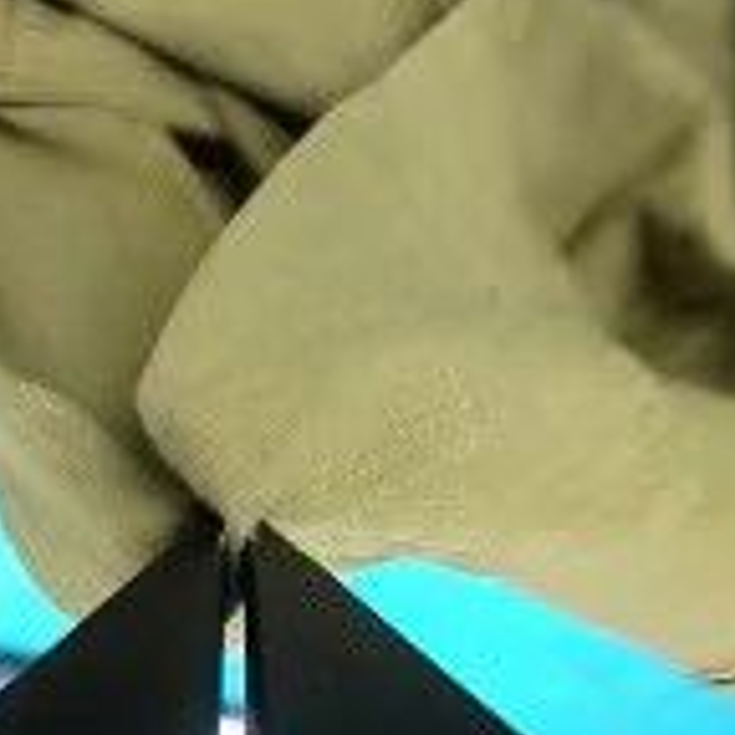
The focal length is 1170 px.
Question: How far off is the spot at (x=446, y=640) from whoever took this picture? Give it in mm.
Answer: 391

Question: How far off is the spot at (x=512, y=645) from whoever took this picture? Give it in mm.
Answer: 394

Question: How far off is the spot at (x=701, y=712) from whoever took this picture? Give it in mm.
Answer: 405

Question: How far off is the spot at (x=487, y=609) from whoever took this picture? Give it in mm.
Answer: 389

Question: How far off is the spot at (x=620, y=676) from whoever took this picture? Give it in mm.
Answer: 398

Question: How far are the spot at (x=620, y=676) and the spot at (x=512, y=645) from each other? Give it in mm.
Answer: 37

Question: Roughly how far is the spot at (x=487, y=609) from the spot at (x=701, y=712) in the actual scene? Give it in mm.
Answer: 82

